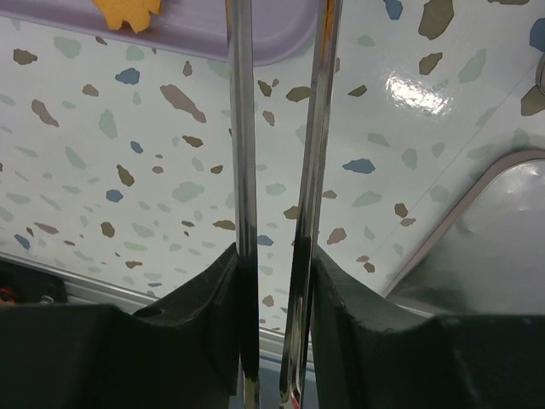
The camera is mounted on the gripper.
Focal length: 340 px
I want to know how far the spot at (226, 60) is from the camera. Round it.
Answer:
approx. 0.17 m
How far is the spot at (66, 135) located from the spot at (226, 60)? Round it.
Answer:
approx. 0.13 m
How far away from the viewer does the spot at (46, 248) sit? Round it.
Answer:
approx. 0.32 m
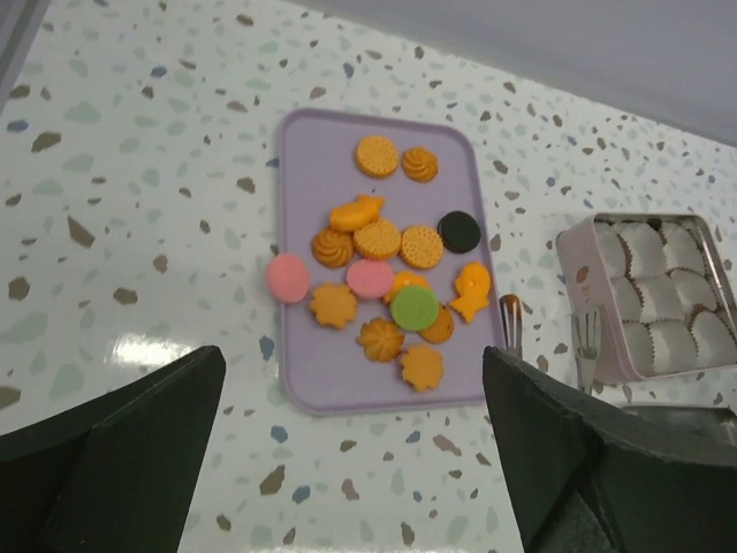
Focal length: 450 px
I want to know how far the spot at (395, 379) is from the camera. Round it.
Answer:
approx. 0.41 m
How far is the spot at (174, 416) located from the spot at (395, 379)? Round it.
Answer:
approx. 0.32 m
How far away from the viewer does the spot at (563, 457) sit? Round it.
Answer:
approx. 0.09 m
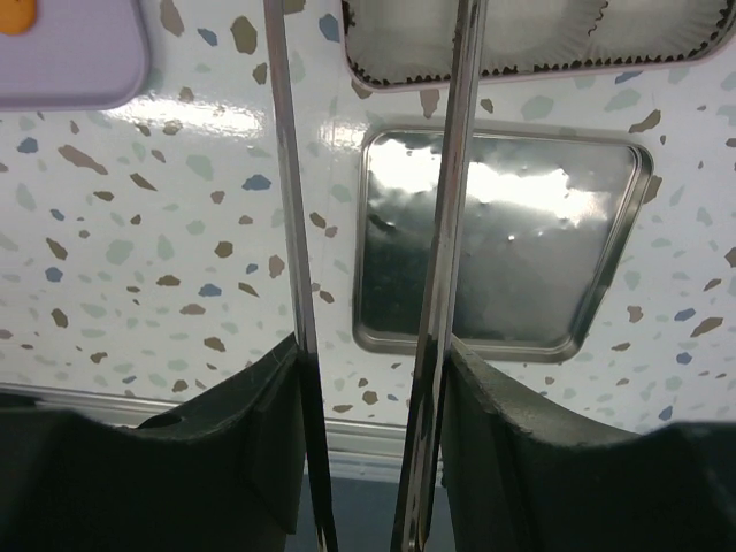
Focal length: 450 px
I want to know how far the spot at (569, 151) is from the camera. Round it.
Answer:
approx. 0.29 m
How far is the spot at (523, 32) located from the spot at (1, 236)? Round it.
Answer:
approx. 0.38 m
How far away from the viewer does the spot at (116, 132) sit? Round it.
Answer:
approx. 0.29 m
